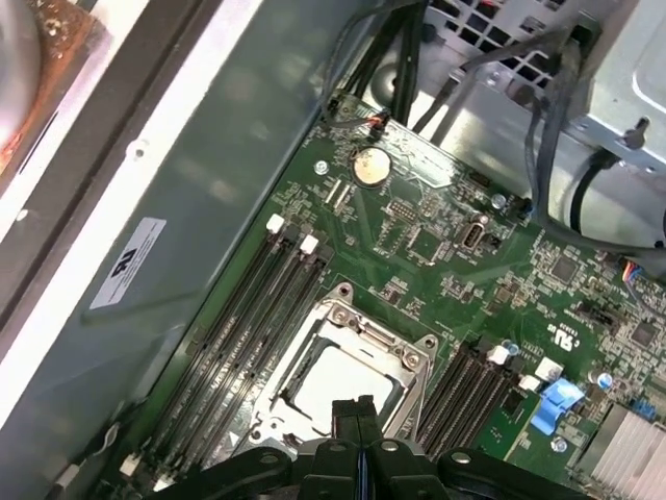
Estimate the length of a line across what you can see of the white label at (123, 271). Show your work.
Physical size ≈ 3.0 cm
Edge pixels: (102, 307), (154, 219)
Apparent size = √((154 − 102)² + (307 − 219)²) = 102 px
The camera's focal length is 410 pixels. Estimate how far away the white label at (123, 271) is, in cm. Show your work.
Depth = focal length × physical size ÷ apparent size = 410 × 3.0 ÷ 102 = 12.1 cm
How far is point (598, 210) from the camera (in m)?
0.244
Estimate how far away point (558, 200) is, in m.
0.244
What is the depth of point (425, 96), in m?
0.248
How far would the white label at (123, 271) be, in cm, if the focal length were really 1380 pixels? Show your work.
Depth = focal length × physical size ÷ apparent size = 1380 × 3.0 ÷ 102 = 40.6 cm
